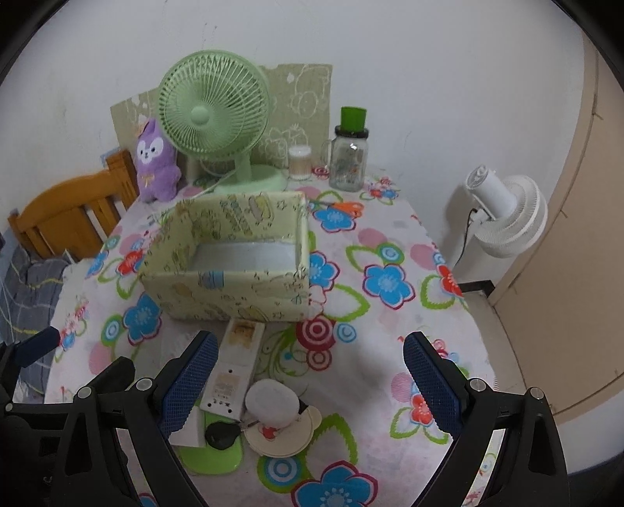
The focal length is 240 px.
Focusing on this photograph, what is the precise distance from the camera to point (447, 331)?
0.285 meters

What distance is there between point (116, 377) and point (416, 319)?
1.082ft

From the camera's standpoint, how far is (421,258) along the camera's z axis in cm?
38.0

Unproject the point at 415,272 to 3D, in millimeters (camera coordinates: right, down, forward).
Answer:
(168, 8, 358)

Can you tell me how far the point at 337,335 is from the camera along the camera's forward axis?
288 millimetres

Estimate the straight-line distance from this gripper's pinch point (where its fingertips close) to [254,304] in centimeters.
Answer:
14.5

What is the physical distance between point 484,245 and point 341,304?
1.857 feet

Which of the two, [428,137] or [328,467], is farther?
[428,137]

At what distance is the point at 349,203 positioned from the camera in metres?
0.486

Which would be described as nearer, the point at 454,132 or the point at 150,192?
the point at 150,192

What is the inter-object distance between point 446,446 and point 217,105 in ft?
1.805

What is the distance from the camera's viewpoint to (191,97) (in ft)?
0.888

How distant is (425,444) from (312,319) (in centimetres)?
21.1

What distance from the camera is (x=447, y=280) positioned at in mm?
346

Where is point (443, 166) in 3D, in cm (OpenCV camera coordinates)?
(41.8, -31.6, 62.4)

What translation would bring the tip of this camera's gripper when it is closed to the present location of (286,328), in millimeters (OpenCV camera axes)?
(-30, 41, 165)

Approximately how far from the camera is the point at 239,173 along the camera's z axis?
48.8 centimetres

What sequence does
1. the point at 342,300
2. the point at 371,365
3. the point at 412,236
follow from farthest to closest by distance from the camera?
1. the point at 412,236
2. the point at 342,300
3. the point at 371,365

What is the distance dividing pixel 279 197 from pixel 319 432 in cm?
30.3

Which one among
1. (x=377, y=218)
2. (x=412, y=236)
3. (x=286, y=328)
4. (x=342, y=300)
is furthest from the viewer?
(x=377, y=218)

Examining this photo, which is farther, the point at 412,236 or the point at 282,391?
the point at 412,236

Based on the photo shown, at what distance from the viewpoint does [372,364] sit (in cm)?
26.1

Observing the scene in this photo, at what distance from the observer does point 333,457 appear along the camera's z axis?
188 mm

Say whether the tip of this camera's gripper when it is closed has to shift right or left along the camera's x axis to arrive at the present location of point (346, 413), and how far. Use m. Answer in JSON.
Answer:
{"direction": "right", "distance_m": 0.038}

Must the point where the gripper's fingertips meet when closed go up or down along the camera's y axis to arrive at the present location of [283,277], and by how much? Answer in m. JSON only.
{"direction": "up", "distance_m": 0.026}

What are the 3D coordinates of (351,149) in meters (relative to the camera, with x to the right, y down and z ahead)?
(0.083, -0.239, 0.443)

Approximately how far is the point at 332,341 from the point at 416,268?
188 mm
